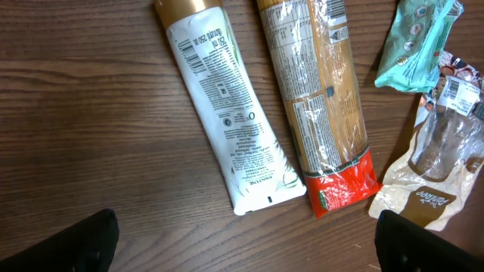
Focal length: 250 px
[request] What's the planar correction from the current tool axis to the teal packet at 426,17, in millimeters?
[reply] It's 196 mm right and 72 mm up.
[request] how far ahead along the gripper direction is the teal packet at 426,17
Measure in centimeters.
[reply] 21.9 cm in the pointing direction.
